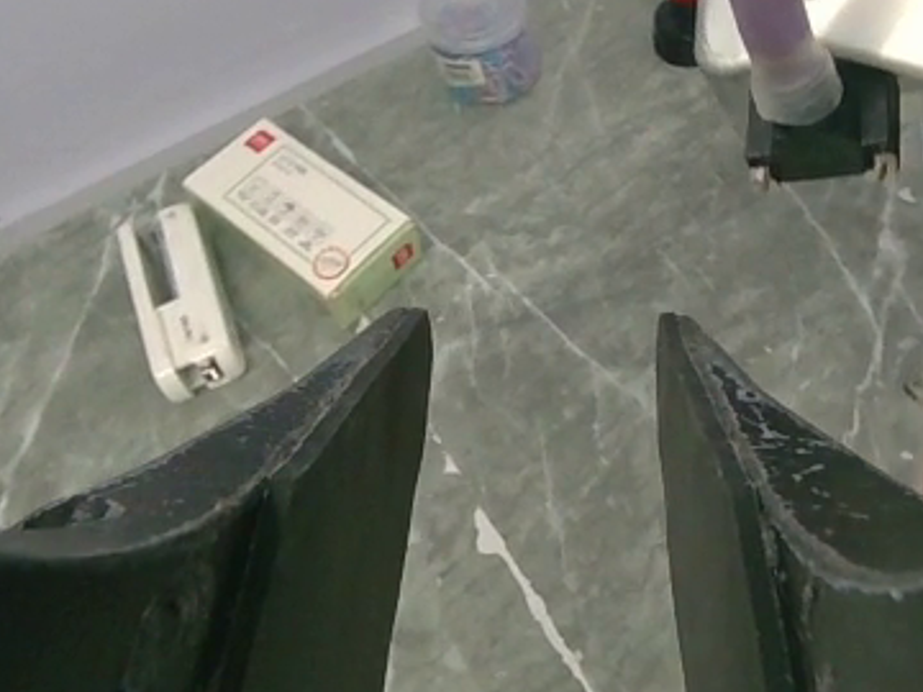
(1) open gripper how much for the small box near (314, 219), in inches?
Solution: 2.1
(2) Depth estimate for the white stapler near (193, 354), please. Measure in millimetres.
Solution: 453
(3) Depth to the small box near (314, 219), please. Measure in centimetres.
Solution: 48.3
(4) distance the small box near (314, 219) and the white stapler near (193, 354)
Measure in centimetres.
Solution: 8.3
